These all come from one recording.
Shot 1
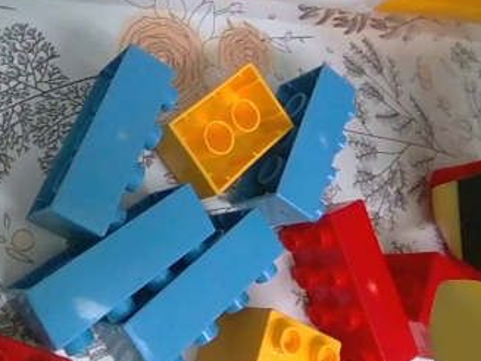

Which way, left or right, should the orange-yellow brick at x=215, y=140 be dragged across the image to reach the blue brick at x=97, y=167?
left
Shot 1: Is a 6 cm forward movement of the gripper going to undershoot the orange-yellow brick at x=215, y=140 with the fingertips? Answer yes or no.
yes
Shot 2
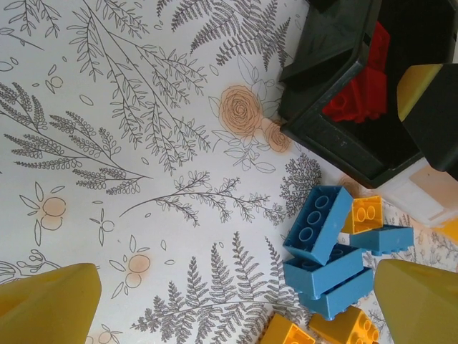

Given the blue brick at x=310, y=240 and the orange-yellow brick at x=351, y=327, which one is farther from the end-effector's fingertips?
orange-yellow brick
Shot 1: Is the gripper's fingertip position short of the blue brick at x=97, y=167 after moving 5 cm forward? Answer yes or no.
yes
